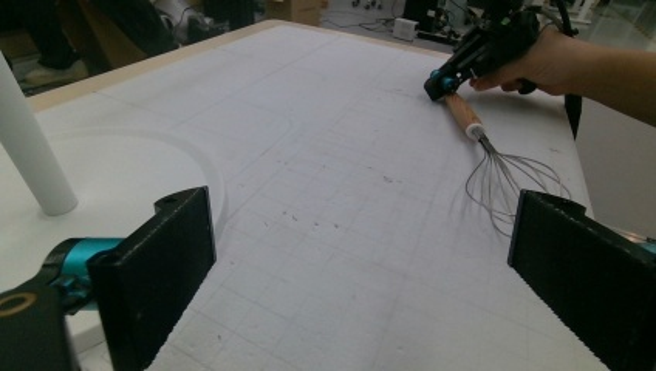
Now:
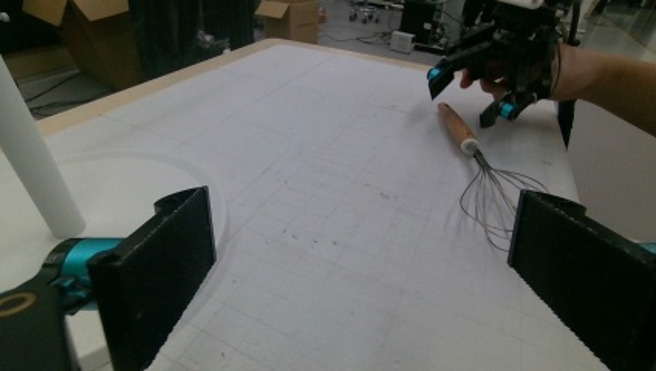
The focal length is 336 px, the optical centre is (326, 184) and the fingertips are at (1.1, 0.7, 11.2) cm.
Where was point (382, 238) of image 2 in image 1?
[385, 221]
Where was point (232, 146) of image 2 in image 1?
[231, 126]
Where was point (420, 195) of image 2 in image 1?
[424, 179]
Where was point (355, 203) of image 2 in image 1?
[357, 186]
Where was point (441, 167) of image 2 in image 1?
[446, 152]
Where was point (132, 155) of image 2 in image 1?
[127, 132]
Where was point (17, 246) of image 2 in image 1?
[6, 223]
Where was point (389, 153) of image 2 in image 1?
[392, 137]
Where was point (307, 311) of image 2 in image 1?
[307, 294]
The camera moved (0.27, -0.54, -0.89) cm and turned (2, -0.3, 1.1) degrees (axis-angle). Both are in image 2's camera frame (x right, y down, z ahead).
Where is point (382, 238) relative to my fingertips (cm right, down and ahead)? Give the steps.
Same point in image 1: (385, 221)
Lens distortion: small
With the camera's turn undone = (385, 221) rotated by (-2, 0.3, -1.1) degrees = (388, 232)
Shift in x = 388 - 382 = 6 px, too small to triangulate
Depth: about 25.2 cm
Right of the camera = (x - centre x) * depth / focal length = (382 - 326) * 25.2 / 336 = 4.2 cm
Down from the camera = (y - centre y) * depth / focal length = (238 - 184) * 25.2 / 336 = 4.0 cm
From the fingertips = (right, down, depth) - fingertips = (4.2, 4.0, 25.2) - (1.1, 0.7, 11.2) = (3.1, 3.3, 14.0) cm
Between the fingers? no
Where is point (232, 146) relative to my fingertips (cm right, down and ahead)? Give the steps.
Same point in image 1: (231, 126)
Lens distortion: small
With the camera's turn undone = (231, 126) rotated by (-2, 0.3, -1.1) degrees = (232, 140)
Shift in y = 140 - 146 = -6 px, too small to triangulate
Depth: about 35.2 cm
Right of the camera = (x - centre x) * depth / focal length = (232 - 326) * 35.2 / 336 = -9.8 cm
Down from the camera = (y - centre y) * depth / focal length = (146 - 184) * 35.2 / 336 = -4.0 cm
From the fingertips = (right, down, depth) - fingertips = (-9.8, -4.0, 35.2) - (1.1, 0.7, 11.2) = (-10.9, -4.7, 24.0) cm
Between the fingers? no
